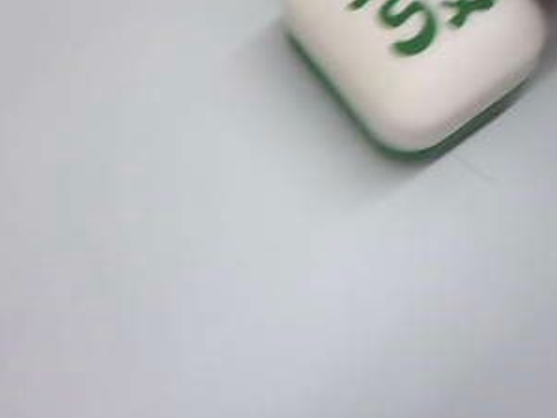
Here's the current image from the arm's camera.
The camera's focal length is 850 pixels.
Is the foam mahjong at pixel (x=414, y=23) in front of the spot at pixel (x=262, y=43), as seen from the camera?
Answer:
Yes
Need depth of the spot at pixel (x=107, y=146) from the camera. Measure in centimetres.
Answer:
39.0 centimetres
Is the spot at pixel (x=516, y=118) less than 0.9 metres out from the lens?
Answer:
Yes
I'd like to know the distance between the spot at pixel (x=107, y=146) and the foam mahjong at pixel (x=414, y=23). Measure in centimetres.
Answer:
14.8 centimetres
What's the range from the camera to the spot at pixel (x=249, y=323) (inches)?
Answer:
14.2 inches
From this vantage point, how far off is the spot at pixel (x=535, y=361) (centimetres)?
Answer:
35.3 centimetres
